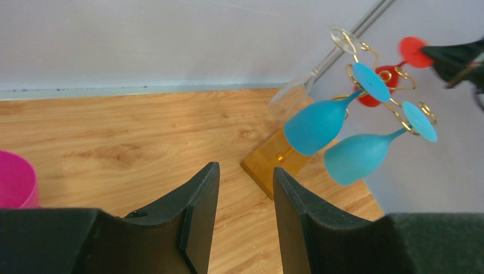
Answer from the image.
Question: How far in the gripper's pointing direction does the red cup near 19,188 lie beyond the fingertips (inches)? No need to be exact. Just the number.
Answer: 2

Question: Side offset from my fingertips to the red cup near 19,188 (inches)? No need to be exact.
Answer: left: 10

